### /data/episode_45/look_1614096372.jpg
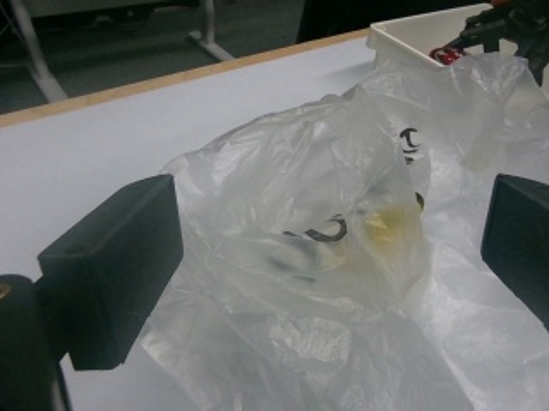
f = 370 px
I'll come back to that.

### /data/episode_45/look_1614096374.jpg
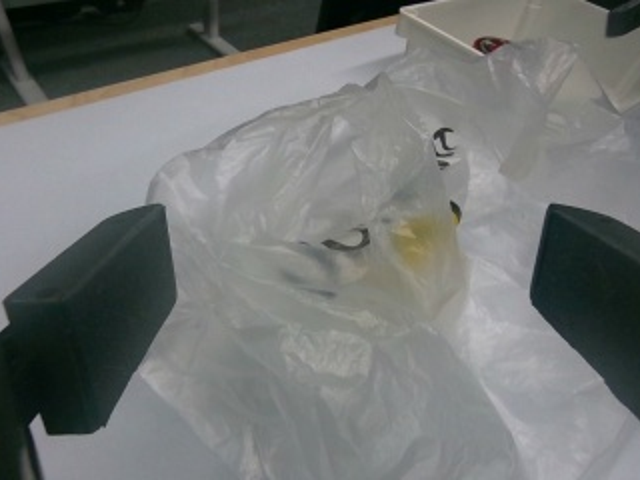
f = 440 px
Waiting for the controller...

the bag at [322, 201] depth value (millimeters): 207
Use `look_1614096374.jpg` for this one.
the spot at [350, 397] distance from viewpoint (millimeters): 122
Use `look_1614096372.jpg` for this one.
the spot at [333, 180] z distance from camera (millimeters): 204
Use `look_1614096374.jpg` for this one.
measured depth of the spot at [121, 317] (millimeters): 77
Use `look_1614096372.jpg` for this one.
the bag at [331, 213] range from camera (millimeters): 200
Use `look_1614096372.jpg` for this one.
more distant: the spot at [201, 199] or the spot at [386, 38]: spot at [386, 38]
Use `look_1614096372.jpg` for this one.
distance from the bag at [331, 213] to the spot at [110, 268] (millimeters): 143
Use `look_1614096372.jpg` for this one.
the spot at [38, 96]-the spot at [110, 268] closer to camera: spot at [110, 268]
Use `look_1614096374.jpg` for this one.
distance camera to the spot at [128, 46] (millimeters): 1761
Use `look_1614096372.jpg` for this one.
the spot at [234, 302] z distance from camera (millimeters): 143
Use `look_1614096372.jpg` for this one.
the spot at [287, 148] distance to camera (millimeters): 199
